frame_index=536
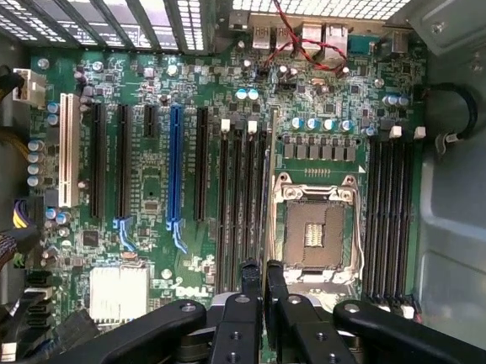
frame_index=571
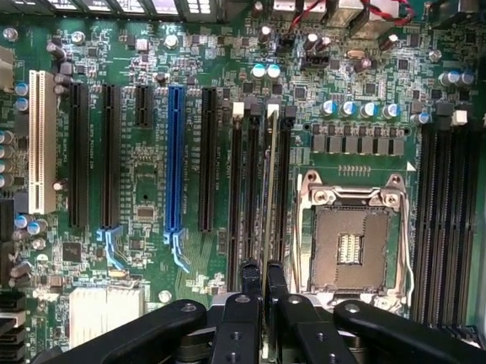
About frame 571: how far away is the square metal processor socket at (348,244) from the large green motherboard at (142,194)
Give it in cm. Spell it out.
Fourteen centimetres
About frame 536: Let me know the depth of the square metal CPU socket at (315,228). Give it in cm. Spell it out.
Twenty-eight centimetres
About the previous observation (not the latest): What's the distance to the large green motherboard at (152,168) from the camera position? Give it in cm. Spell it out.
Twenty-six centimetres
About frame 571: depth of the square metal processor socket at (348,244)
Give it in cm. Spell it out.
Twenty-two centimetres
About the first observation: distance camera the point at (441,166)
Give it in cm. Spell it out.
Twenty-seven centimetres
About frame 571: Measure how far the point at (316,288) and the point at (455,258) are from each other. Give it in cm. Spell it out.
Ten centimetres
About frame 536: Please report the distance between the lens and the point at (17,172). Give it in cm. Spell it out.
Twenty-five centimetres
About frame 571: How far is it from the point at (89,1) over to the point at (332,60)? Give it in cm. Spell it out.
Fifteen centimetres
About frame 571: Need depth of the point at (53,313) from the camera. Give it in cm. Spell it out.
Twenty-one centimetres
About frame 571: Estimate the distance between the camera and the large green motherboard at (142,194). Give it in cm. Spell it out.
Twenty-one centimetres
